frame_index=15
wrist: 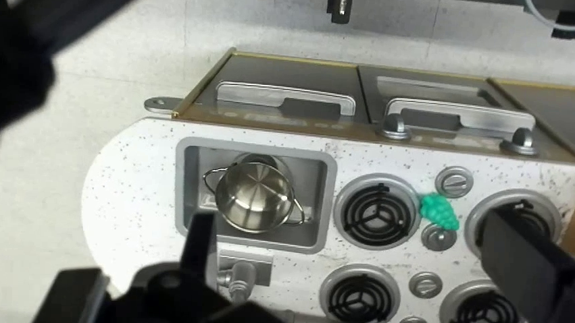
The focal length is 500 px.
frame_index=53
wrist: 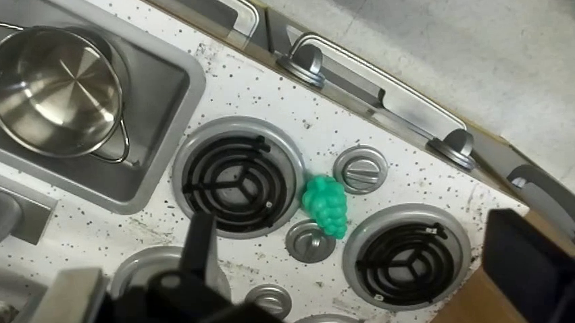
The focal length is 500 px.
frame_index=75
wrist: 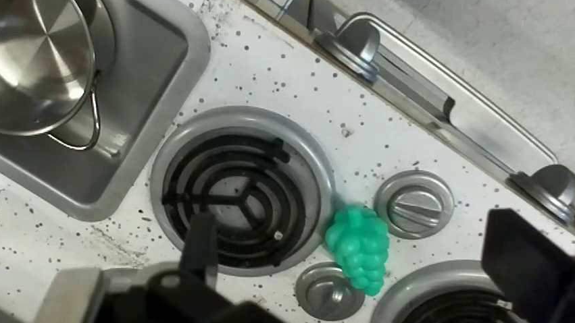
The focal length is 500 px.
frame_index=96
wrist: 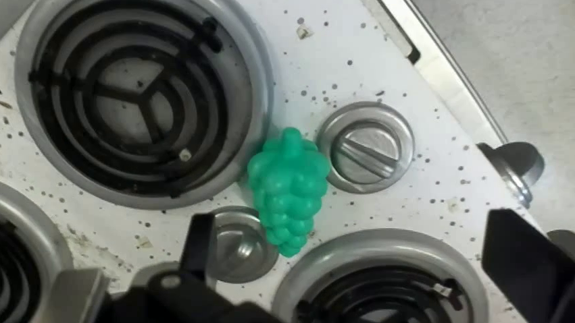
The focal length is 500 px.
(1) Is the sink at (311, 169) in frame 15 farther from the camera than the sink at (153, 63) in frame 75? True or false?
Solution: true
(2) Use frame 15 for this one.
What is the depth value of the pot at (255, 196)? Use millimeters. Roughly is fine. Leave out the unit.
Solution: 834
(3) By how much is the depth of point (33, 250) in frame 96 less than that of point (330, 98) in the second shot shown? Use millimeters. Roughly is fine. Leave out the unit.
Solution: 196
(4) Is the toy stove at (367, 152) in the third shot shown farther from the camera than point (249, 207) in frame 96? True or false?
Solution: true
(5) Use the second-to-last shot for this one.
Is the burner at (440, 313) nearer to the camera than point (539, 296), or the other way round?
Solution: point (539, 296)
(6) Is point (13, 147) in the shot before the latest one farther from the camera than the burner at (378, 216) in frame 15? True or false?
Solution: false
